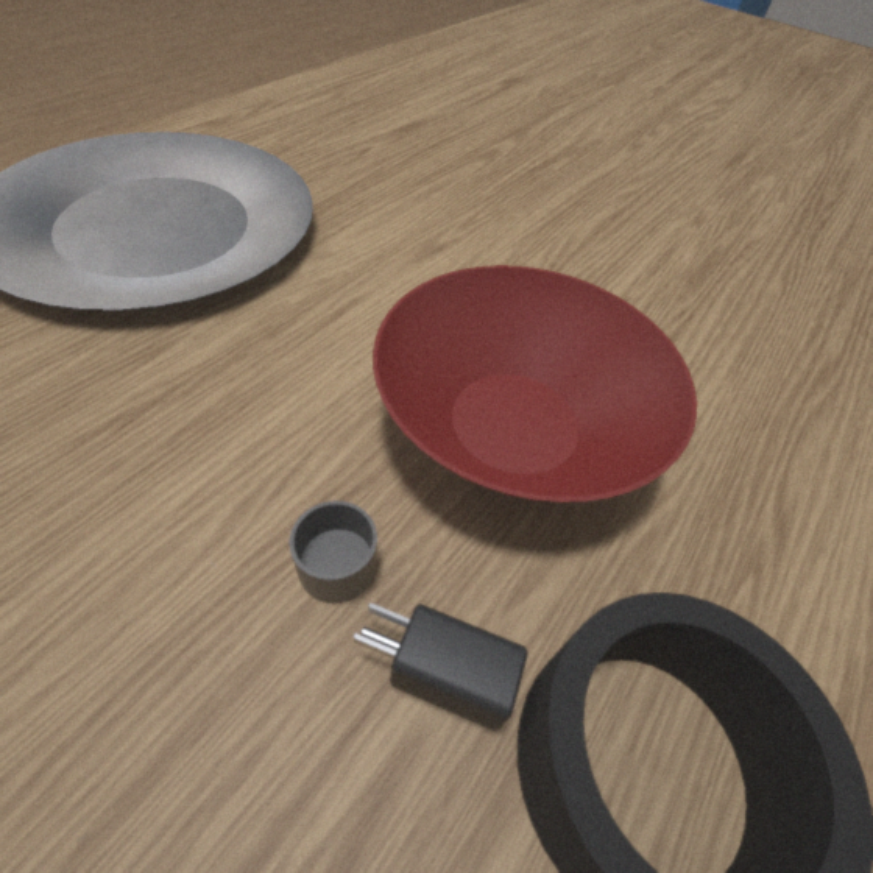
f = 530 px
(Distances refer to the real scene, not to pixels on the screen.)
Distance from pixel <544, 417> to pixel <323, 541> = 13.7 cm
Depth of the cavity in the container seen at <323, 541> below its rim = 2.3 cm
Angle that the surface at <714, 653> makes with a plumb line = 0 deg
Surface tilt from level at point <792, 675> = 0 deg
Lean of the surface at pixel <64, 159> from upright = 75 deg
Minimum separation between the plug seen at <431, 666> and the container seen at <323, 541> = 1.2 cm
